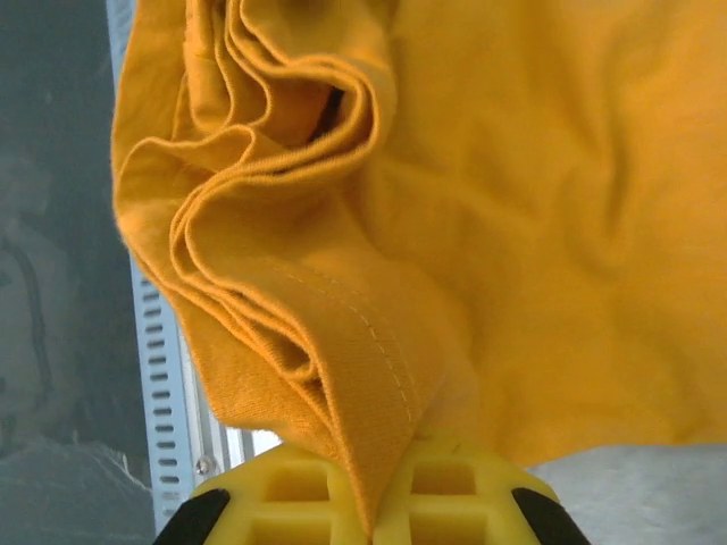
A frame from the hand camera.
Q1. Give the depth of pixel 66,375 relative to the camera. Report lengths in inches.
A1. 13.3 in

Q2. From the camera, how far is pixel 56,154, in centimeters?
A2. 35.5 cm

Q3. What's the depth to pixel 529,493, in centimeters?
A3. 6.1 cm

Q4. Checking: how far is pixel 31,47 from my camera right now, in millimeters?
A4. 376 mm

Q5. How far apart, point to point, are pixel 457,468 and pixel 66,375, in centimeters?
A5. 36.5 cm

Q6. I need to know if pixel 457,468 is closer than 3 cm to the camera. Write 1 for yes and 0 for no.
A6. 0

